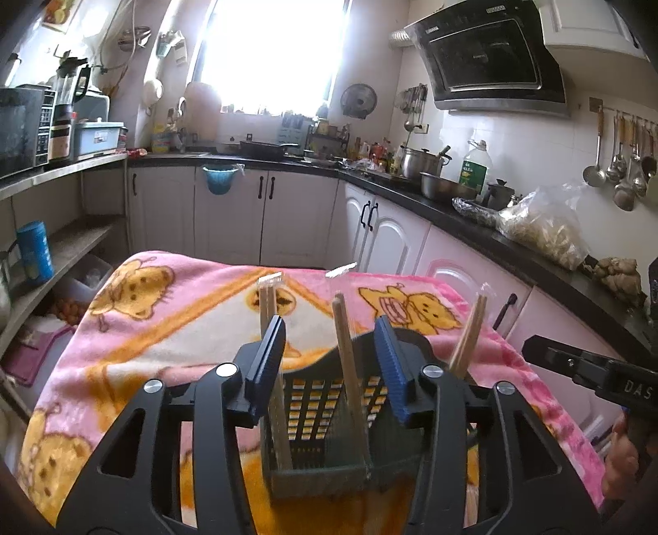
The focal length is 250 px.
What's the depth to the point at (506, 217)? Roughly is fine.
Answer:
54 cm
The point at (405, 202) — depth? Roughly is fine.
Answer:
83 cm
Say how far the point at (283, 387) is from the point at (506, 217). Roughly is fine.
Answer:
66 cm
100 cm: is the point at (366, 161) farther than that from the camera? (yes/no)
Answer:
yes
